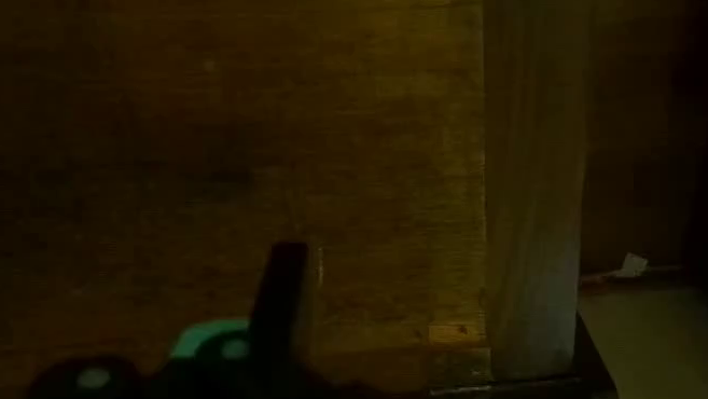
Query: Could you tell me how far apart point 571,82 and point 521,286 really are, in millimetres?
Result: 139
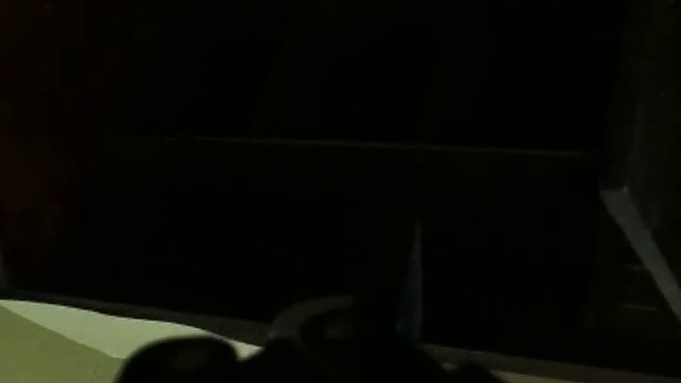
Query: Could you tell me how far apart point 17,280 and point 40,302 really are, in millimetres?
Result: 27
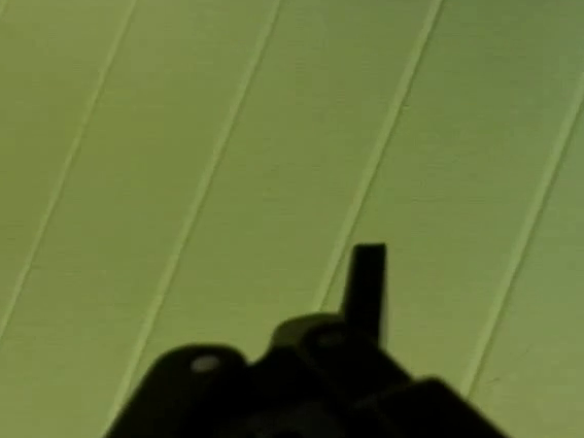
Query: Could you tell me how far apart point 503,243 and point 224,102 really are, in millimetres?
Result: 150
